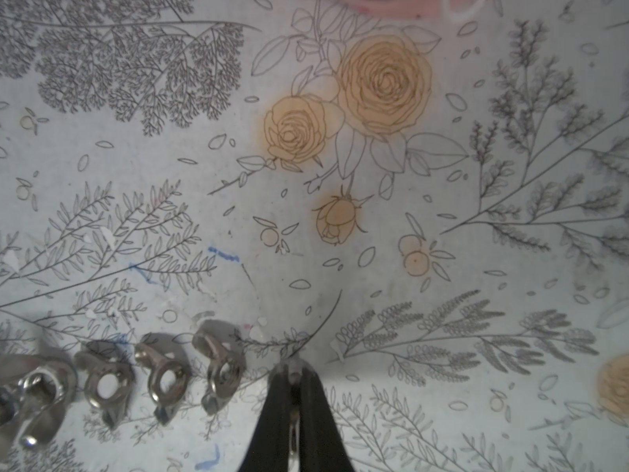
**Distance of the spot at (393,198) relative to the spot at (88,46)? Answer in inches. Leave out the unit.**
5.6

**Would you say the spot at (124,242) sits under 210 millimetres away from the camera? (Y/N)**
Y

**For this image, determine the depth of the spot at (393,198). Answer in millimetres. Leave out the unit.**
115

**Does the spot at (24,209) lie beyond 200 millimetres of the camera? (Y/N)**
N

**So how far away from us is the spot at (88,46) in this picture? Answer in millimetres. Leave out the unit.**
106

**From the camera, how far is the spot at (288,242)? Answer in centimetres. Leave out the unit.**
11.3

